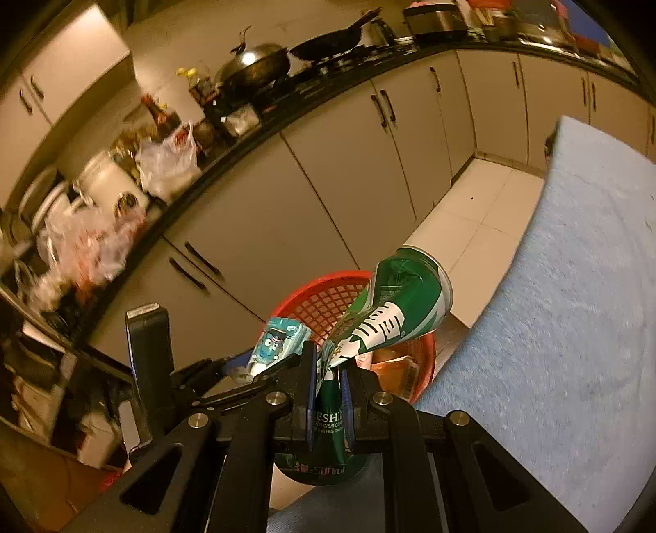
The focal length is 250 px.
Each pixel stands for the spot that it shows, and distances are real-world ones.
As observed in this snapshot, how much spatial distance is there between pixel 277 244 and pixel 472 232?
88.2 cm

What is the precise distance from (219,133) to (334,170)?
1.227 ft

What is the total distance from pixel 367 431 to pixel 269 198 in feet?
2.128

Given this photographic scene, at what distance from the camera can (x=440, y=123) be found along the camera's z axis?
2.963ft

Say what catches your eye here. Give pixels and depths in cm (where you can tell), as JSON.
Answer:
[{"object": "black counter", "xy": [287, 111], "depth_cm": 53.4}, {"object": "blue cloth", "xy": [573, 287]}, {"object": "crushed green beer can", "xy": [393, 311], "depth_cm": 11.2}]

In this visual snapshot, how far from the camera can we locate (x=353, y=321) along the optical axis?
0.381ft

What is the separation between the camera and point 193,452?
49 millimetres

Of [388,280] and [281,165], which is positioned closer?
[388,280]

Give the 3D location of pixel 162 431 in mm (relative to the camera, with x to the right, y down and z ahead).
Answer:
(-107, 99, 120)

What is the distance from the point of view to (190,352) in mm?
686

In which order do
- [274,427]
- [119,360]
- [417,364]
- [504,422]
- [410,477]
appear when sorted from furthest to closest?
[119,360] > [417,364] > [504,422] > [274,427] > [410,477]

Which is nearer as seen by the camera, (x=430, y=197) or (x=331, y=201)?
(x=331, y=201)

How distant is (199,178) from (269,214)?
0.735ft

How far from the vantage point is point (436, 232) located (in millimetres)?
1092

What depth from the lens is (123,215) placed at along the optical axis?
0.448 m

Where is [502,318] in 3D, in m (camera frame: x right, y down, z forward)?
(0.118, 0.024, 0.133)

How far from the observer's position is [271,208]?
0.653 meters

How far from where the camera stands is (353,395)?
0.260 ft
